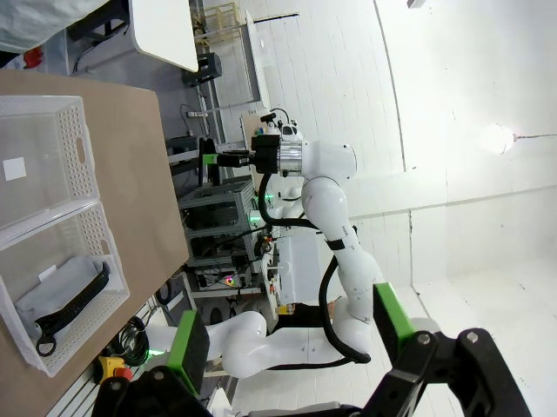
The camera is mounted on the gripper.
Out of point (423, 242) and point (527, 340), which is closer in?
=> The nearer one is point (527, 340).
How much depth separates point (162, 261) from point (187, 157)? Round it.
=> 1.5 m.
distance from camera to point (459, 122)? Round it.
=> It's 3.8 m away.
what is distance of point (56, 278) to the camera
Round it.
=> Roughly 0.5 m from the viewpoint.
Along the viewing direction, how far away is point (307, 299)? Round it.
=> Looks like 2.6 m.
